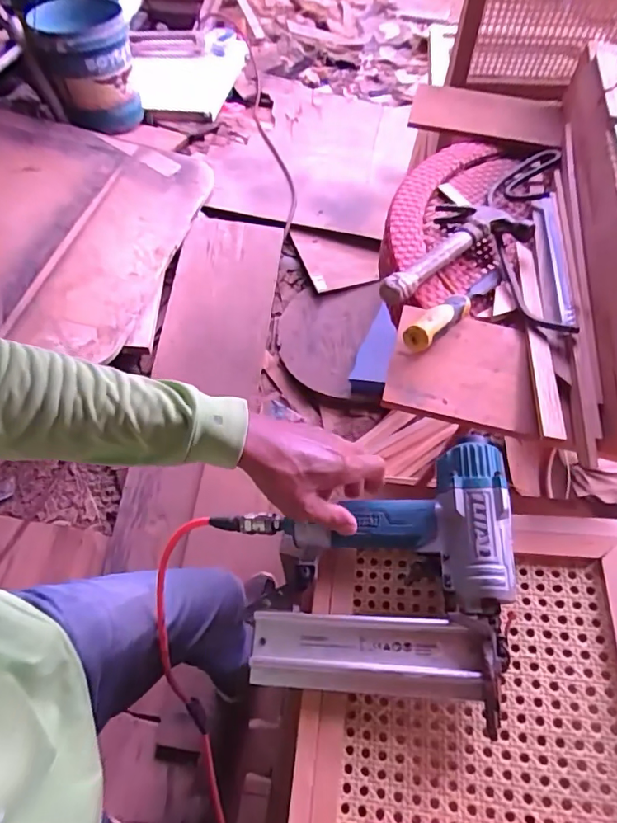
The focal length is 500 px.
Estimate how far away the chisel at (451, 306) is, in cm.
60.4
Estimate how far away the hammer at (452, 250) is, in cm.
67.7
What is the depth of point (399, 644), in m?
0.447
